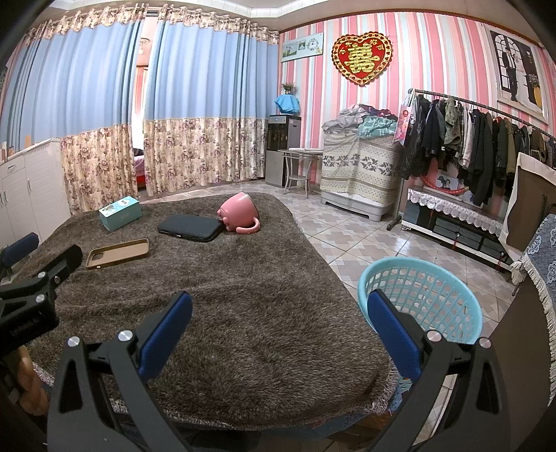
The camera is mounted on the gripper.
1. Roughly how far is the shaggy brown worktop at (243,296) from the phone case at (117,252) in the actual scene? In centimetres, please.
29.8 cm
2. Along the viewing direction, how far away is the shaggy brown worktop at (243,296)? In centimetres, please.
28.3 cm
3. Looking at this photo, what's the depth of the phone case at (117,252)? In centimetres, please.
35.2 cm
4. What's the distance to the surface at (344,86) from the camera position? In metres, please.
2.159 m
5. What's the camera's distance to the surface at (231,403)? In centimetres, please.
14.9 cm
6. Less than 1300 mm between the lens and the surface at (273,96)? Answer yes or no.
no
